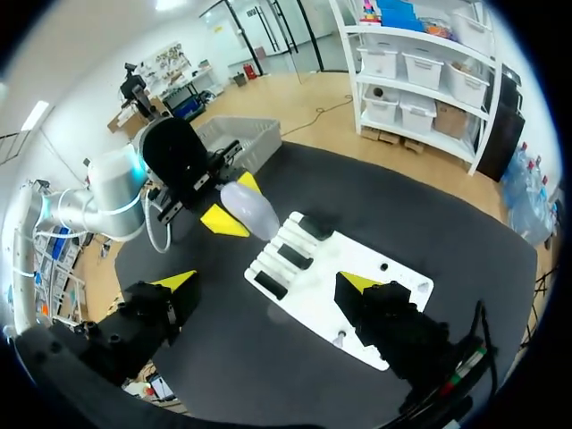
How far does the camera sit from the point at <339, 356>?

203 mm.

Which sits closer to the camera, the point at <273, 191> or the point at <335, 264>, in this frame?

The point at <335, 264>.

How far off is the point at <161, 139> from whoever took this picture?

168 mm.

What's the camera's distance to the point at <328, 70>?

2701 mm.

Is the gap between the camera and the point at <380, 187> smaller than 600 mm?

Yes.

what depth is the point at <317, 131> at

1733 mm.

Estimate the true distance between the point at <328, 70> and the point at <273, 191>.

3539 mm.

